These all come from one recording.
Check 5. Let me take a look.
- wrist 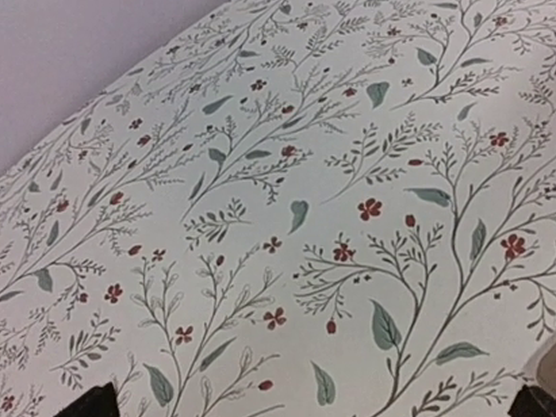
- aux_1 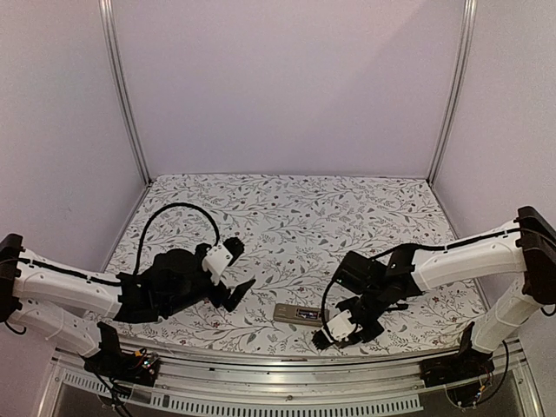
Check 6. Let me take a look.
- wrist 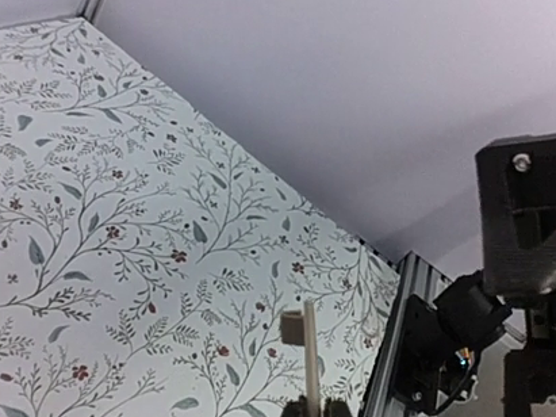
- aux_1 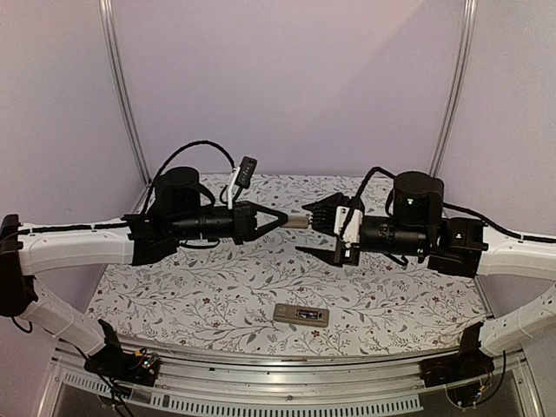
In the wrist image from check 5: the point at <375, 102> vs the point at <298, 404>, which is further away The point at <375, 102>
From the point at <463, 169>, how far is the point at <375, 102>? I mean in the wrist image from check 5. 104 millimetres
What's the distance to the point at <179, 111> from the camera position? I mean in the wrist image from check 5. 458 millimetres
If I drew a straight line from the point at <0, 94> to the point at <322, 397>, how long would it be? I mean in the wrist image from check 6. 518 millimetres
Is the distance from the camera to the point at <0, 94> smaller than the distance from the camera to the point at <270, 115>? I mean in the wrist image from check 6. Yes
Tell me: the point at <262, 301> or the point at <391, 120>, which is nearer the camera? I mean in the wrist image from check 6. The point at <262, 301>
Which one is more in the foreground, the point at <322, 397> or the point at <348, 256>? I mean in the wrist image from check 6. The point at <322, 397>
